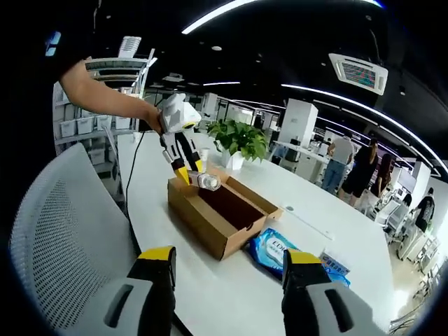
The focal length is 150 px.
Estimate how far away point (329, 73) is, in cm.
210.1
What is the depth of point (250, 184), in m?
0.79
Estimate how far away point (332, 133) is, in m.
4.83
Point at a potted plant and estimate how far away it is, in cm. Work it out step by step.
Pixel: (240, 141)
Endpoints: (230, 119), (246, 159)
Size in the image = sqrt((246 - 230)^2 + (159 - 119)^2) = 43 px
True size: about 25.2 cm
Depth = focal length * true size / size in the image = 150 * 25.2 / 43 = 87.9 cm
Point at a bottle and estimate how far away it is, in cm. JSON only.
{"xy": [203, 180], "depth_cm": 30.7}
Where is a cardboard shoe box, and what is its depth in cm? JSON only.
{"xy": [226, 216], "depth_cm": 48.7}
